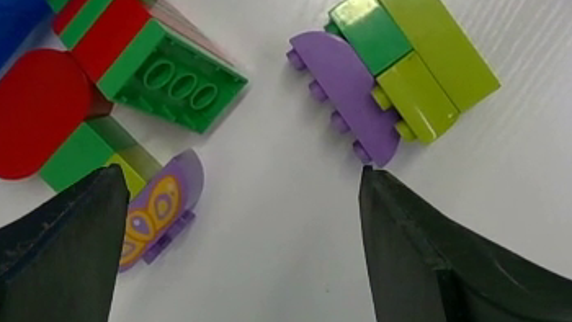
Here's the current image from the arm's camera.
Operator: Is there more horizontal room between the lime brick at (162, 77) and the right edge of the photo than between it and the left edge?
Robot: Yes
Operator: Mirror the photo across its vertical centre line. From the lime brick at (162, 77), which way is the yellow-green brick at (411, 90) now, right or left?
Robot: Left
